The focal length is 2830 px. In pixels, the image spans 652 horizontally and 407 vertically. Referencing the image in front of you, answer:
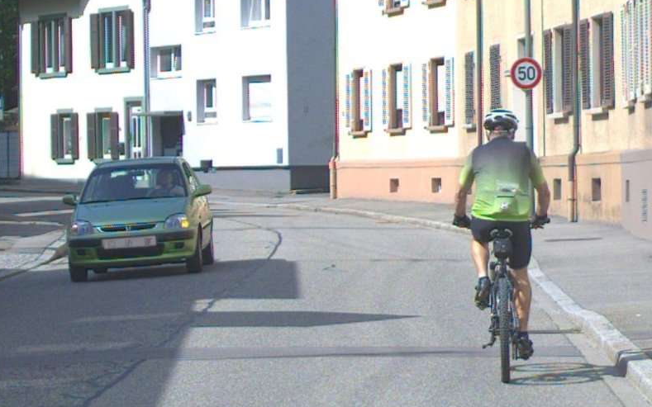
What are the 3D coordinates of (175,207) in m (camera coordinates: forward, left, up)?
(35.03, 1.86, -0.05)

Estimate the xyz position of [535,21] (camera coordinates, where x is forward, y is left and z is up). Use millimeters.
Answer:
(55598, -4128, 3552)

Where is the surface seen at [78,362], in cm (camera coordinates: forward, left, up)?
(1996, 173, -111)

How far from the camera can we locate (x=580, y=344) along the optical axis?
21250 millimetres

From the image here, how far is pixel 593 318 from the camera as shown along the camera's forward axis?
24.3 metres

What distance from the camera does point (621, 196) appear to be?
47008 millimetres

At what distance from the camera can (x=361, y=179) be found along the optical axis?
73.1m

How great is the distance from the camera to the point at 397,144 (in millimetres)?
69966

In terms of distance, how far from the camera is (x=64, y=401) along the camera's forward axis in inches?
672

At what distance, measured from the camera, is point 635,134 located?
45874 mm

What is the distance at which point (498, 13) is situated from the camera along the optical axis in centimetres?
6047

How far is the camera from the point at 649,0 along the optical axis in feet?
144
